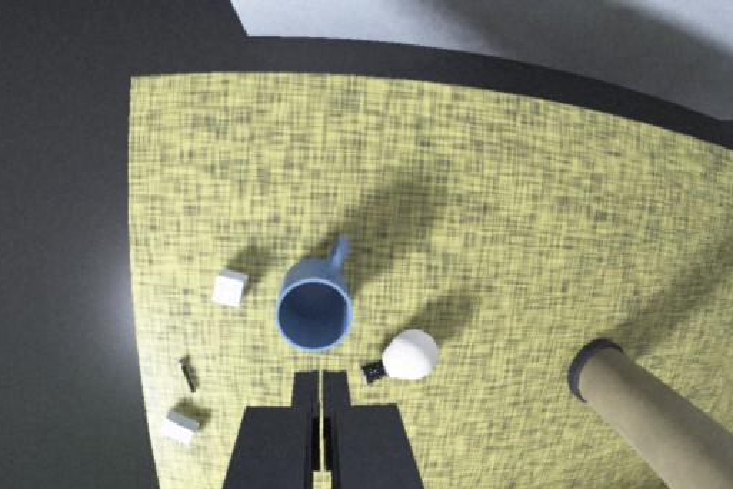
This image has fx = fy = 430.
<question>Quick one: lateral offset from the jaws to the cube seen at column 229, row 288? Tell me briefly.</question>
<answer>My estimate is 0.090 metres left.</answer>
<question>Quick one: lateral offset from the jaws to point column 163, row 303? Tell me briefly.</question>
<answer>My estimate is 0.174 metres left.</answer>
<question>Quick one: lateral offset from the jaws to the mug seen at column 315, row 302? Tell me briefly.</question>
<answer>My estimate is 0.004 metres left.</answer>
